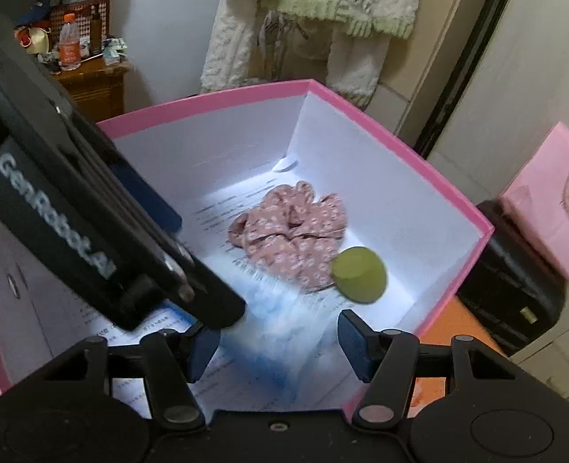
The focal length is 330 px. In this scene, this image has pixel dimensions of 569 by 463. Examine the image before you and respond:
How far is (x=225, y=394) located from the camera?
0.193 meters

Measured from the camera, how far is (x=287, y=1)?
636mm

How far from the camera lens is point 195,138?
238mm

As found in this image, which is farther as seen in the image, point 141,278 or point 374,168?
point 374,168

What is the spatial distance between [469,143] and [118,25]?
4.104 ft

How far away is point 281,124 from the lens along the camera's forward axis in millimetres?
299

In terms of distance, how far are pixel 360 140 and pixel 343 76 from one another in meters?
0.853

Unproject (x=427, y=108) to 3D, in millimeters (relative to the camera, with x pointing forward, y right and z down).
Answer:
(1005, 489, -422)

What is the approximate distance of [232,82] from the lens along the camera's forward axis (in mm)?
810

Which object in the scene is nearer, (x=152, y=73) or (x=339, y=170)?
(x=339, y=170)

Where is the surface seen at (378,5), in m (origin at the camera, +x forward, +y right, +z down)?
(0.723, 0.257, -0.620)

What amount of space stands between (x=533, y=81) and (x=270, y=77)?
98.5cm

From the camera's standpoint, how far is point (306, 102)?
0.964 ft

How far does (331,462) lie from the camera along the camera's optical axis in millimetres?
43

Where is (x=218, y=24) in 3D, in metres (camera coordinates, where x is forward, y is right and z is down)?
(0.699, -0.161, -0.518)

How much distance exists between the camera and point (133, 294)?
0.245 feet

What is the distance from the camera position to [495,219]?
66.9 cm

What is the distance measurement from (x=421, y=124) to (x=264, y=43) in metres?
0.690

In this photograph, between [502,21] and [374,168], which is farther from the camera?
[502,21]

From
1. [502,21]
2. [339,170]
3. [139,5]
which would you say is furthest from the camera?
[139,5]

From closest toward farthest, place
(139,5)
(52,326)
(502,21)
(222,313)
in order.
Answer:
(222,313), (52,326), (502,21), (139,5)

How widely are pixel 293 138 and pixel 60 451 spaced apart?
32.1cm

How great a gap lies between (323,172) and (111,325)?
22.9 centimetres
